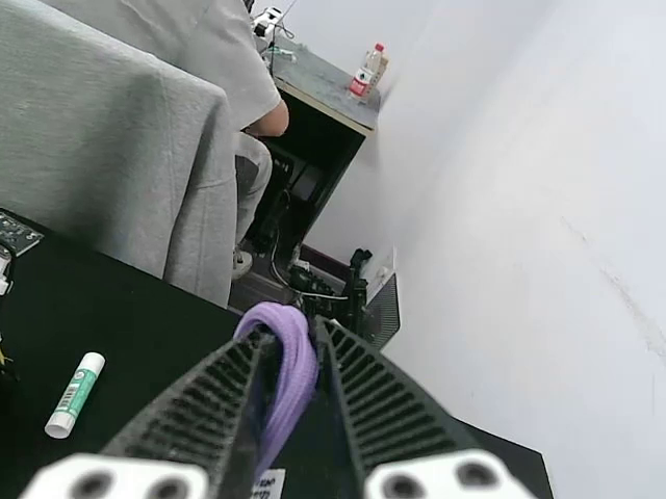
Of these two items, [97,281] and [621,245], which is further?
[621,245]

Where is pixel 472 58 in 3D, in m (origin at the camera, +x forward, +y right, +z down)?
(1.828, 0.570, -0.721)

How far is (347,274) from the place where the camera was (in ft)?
7.891

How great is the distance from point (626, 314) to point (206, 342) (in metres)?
0.615

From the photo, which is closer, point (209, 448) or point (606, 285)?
point (209, 448)

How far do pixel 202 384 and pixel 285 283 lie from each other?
6.655 feet

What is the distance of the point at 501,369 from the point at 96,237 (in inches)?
30.68

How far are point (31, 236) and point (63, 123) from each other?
14.9 cm

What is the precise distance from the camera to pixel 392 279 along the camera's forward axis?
1.887 metres

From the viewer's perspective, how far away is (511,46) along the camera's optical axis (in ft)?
5.723

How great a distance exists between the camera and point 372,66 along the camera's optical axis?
6.728ft

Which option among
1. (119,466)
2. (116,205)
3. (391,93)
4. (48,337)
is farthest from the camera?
(391,93)

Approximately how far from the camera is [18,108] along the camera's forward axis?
1.930ft

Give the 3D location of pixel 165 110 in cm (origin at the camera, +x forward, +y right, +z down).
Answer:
(59.9, -20.3, -17.0)

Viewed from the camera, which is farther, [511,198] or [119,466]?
[511,198]

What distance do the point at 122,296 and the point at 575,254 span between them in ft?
2.575

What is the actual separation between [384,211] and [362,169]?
0.234 metres

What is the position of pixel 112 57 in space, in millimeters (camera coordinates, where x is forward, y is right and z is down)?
(568, -256, -225)

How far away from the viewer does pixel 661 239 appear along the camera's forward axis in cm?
71.2

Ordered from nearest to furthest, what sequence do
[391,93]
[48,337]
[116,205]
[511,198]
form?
[48,337], [116,205], [511,198], [391,93]

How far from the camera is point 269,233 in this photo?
2233 millimetres

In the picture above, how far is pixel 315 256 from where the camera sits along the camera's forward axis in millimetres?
2418

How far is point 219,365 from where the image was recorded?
112 mm
